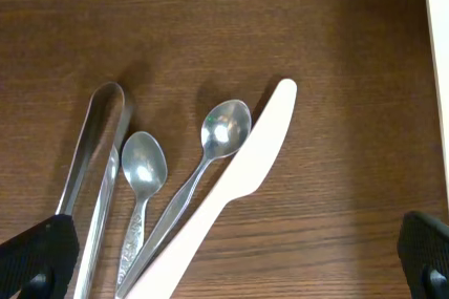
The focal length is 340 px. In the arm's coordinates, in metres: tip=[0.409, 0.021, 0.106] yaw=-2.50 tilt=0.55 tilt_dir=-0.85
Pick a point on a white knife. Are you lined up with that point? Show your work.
White knife: at (242, 177)
Going straight down, the gripper lands at: (246, 184)
Gap right in the image ≈ -0.002 m
Gap up in the image ≈ 0.004 m
Image right, in the arm's axes = (cos(yaw), sin(yaw)) = (cos(-2.50), sin(-2.50)) = (-0.801, -0.598)
Image up, in the arm's axes = (-sin(yaw), cos(yaw)) = (0.598, -0.801)
Move = gap right × image right + gap up × image up = -0.002 × (-0.801, -0.598) + 0.004 × (0.598, -0.801) = (0.004, -0.002) m
Goal = tip + move = (0.409, 0.021) + (0.004, -0.002) = (0.413, 0.019) m
Distance to move = √(0.004² + (-0.002)²) = 0.004 m
Lined up (within 0.02 m)? 0.004 < 0.02, so yes
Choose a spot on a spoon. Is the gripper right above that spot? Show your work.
Spoon: at (142, 158)
Going straight down, the gripper lands at: (246, 184)
Gap right in the image ≈ -0.059 m
Gap up in the image ≈ 0.016 m
Image right, in the arm's axes = (cos(yaw), sin(yaw)) = (cos(-2.50), sin(-2.50)) = (-0.801, -0.598)
Image up, in the arm's axes = (-sin(yaw), cos(yaw)) = (0.598, -0.801)
Move = gap right × image right + gap up × image up = -0.059 × (-0.801, -0.598) + 0.016 × (0.598, -0.801) = (0.057, 0.022) m
Goal = tip + move = (0.409, 0.021) + (0.057, 0.022) = (0.466, 0.043) m
Distance to move = √(0.057² + 0.022²) = 0.061 m
Lined up (within 0.02 m)? 0.061 ≥ 0.02, so no
